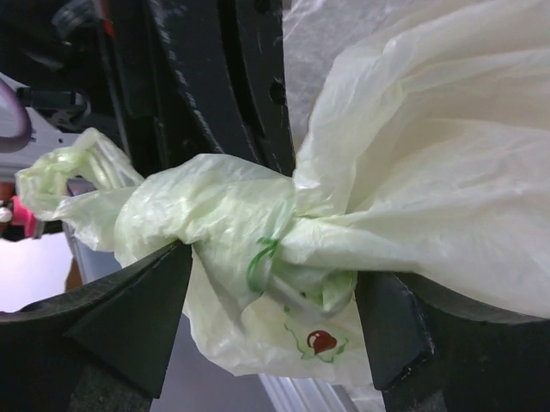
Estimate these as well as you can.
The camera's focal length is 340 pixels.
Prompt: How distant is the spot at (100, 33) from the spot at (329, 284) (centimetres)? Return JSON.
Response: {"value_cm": 12.3}

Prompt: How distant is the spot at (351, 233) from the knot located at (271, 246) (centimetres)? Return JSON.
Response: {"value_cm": 2.6}

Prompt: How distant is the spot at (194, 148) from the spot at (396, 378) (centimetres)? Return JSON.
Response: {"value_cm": 11.3}

